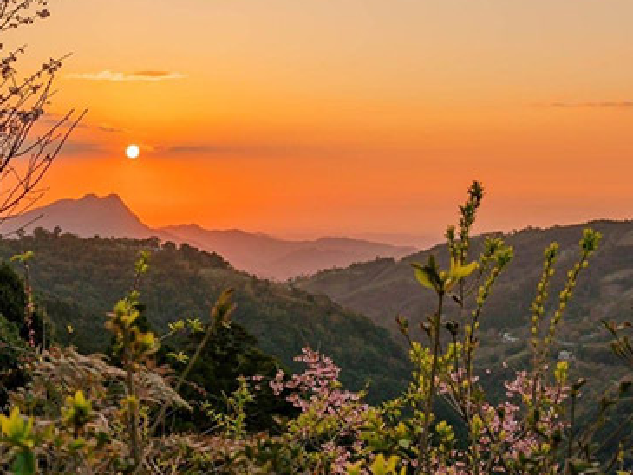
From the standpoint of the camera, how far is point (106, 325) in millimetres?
1823

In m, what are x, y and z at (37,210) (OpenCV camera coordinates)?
(-2.48, -0.25, 7.58)

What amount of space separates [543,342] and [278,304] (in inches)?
1401

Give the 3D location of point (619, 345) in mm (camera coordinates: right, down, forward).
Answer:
(850, 297, 2491)

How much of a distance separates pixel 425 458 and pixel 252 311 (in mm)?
34191

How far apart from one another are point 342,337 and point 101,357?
120 ft

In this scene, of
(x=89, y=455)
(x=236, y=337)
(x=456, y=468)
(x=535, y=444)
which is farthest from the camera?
(x=236, y=337)

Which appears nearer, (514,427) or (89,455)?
(89,455)

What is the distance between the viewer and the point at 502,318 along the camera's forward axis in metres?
69.6

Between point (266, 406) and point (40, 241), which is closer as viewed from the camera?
point (266, 406)

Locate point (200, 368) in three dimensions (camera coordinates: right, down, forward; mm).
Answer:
(-1578, 1737, 11815)

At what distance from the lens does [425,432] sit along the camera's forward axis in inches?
90.8

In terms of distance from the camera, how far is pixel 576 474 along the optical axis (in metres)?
2.15

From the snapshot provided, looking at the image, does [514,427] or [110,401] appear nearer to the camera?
[110,401]

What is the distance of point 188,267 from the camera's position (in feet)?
130

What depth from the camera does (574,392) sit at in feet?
8.49

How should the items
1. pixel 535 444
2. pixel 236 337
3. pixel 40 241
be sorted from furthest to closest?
pixel 40 241 → pixel 236 337 → pixel 535 444

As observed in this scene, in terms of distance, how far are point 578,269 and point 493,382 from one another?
4683 cm

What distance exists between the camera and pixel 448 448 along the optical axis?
348 centimetres

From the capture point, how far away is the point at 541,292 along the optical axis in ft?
12.0

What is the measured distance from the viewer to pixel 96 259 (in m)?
39.5

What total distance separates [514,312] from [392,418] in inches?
2587

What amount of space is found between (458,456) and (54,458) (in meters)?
2.23
